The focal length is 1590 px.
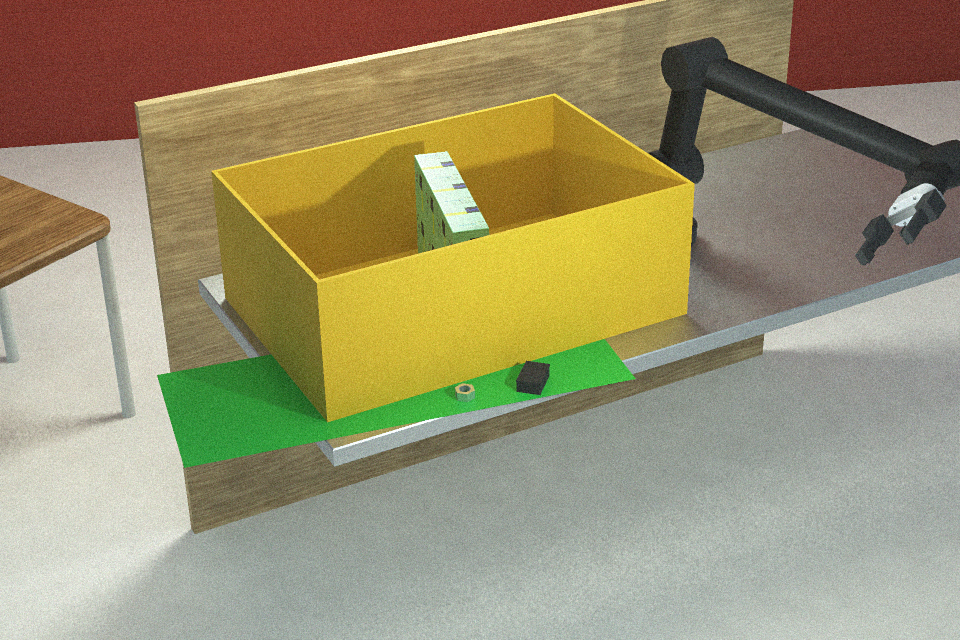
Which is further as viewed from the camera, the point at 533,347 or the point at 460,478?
the point at 460,478

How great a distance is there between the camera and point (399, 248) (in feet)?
8.562

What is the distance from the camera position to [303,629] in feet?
9.140

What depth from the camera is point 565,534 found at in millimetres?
3006

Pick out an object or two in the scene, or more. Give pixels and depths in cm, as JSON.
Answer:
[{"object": "block", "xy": [533, 377], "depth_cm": 224.9}]

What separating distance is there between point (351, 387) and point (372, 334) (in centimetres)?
8.3

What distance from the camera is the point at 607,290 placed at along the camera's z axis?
2.336m

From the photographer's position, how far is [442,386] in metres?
2.265

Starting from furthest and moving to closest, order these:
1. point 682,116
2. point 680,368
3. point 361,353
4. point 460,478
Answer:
point 680,368 → point 460,478 → point 682,116 → point 361,353

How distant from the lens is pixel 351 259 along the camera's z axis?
257.4 cm

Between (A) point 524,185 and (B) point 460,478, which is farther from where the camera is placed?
(B) point 460,478

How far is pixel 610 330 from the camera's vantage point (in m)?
2.374

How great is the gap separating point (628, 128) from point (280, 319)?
106.4cm

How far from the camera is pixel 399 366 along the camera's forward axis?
87.06 inches

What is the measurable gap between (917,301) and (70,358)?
1.966m

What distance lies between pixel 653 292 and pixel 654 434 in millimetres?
953

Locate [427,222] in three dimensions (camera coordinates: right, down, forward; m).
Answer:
(-0.080, -0.148, 2.420)

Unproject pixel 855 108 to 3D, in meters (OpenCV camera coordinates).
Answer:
(1.122, -0.632, 4.748)
